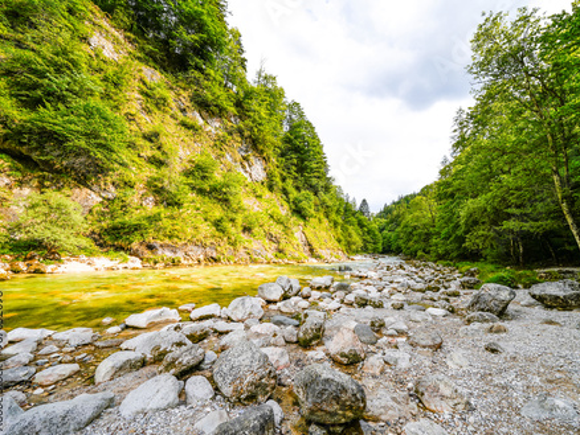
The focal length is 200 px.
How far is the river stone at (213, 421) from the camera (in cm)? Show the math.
Endpoints: (197, 430), (226, 411)
Physical size ≈ 32.2 cm
Size in the image = sqrt((226 - 197)^2 + (430 - 411)^2) = 35 px
Distance = focal length * physical size / size in the image = 200 * 32.2 / 35 = 184.0 cm
